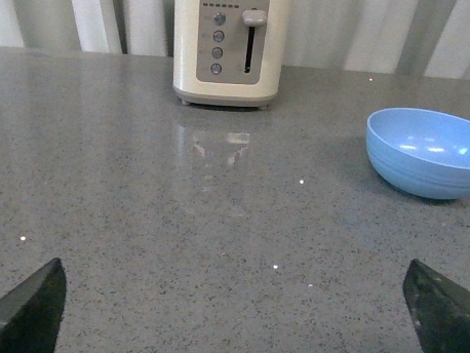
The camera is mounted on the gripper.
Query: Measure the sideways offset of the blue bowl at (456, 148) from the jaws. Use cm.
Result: 28.2 centimetres to the right
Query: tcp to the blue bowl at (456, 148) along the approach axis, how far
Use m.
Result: 0.330 metres
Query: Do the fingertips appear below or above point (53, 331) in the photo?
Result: above
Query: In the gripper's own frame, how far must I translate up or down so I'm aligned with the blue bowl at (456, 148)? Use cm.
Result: 11.6 centimetres down
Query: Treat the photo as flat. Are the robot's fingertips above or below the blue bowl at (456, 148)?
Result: below
